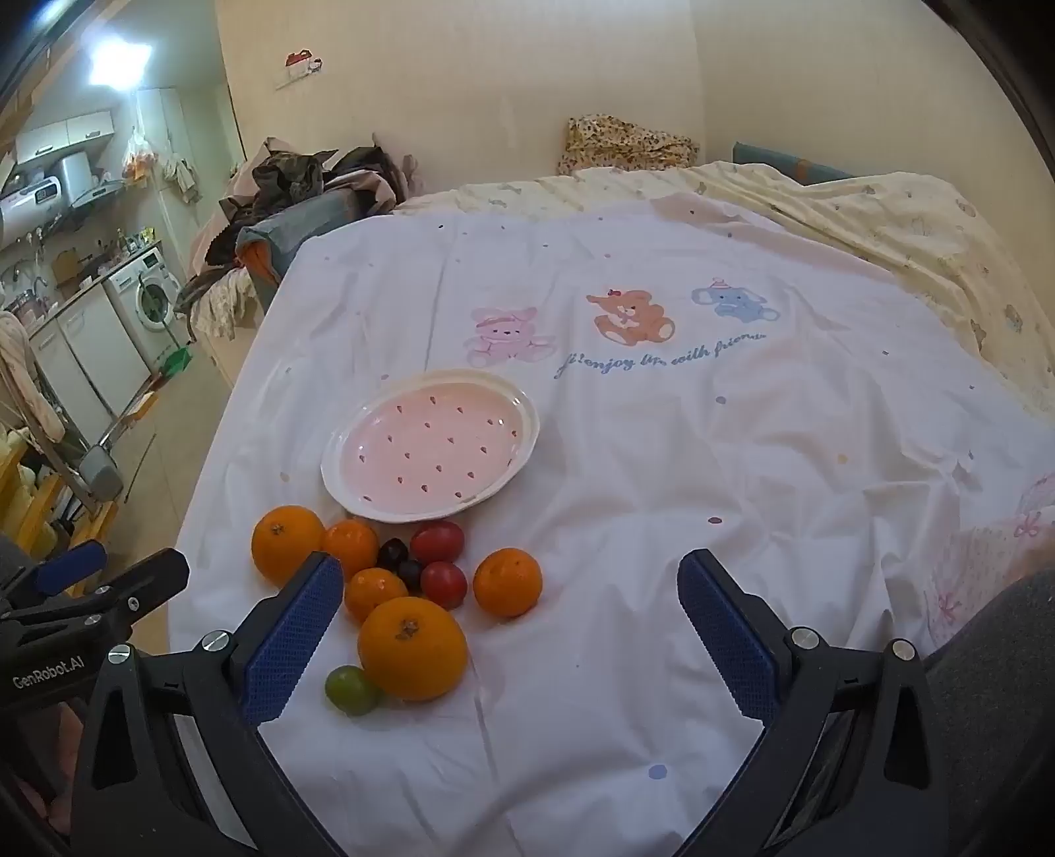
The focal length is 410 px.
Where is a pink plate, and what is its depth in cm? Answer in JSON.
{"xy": [426, 450], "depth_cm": 37.5}
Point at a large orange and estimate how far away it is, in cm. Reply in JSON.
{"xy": [412, 644], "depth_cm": 18.0}
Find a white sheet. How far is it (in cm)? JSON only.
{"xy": [837, 442], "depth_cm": 28.3}
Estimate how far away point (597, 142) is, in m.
1.326
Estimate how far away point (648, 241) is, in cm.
67.9
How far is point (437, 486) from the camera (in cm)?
33.9
